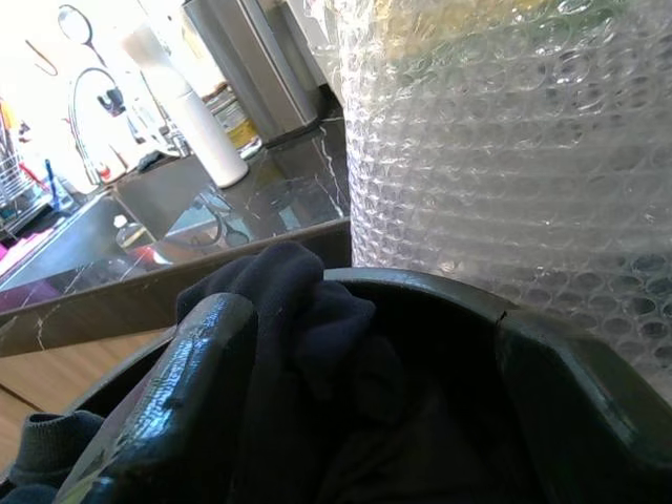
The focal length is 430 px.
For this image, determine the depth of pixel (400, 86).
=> About 5.5 in.
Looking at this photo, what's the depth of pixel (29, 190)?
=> Depth: 41.2 in.
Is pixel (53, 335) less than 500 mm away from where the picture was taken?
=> No
